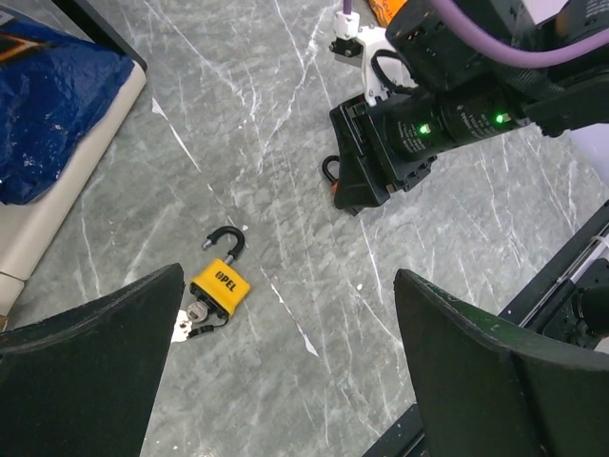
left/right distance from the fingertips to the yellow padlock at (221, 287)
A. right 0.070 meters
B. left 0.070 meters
B. left 0.070 meters
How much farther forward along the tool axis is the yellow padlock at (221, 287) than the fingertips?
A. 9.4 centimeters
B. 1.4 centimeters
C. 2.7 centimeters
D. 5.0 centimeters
A. 9.4 centimeters
